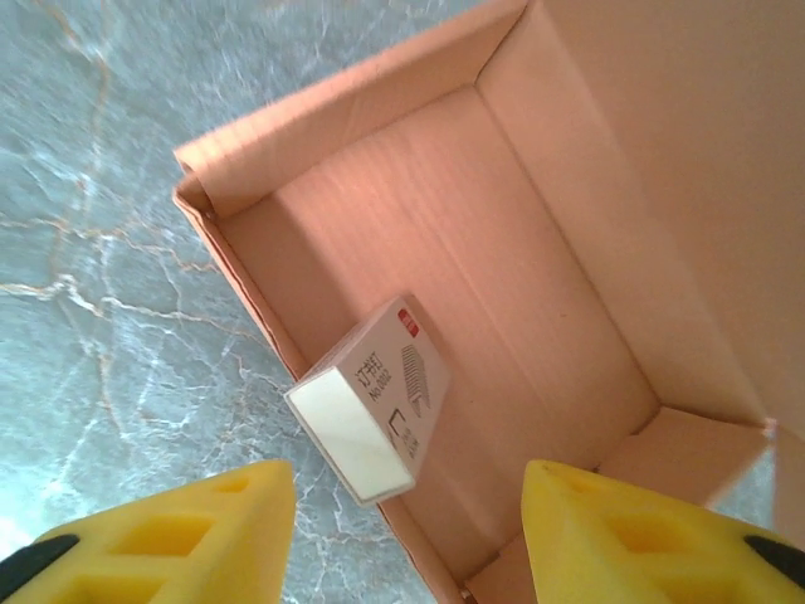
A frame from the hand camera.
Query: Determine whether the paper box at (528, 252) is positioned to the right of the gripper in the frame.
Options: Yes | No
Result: Yes
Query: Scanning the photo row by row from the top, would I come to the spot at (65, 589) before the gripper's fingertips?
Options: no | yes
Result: no
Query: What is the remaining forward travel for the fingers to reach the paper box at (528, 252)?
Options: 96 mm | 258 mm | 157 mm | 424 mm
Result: 96 mm
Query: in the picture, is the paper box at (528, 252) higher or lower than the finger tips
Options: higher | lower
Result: higher
